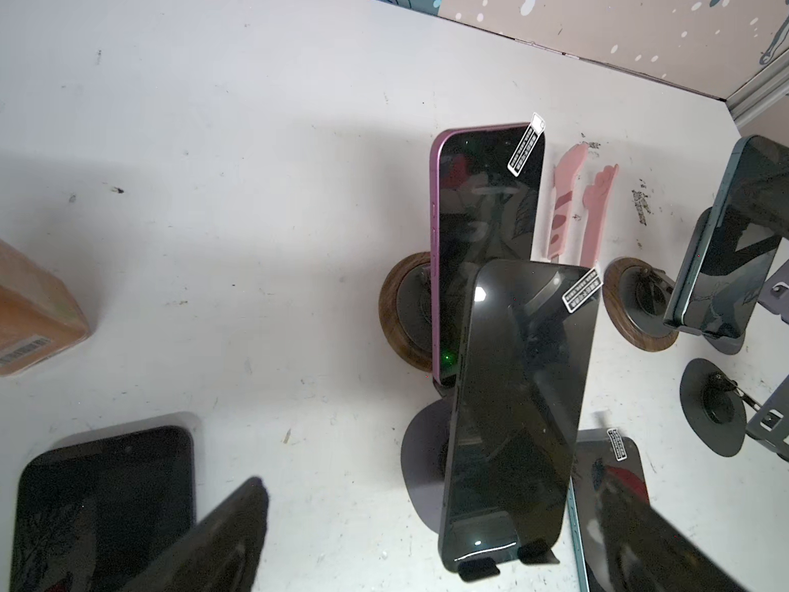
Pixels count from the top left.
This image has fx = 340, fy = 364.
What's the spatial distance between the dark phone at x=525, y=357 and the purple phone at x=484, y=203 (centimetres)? 7.7
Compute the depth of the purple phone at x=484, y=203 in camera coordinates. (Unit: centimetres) 18.1
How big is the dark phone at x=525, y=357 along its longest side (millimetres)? 147
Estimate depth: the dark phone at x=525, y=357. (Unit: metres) 0.161
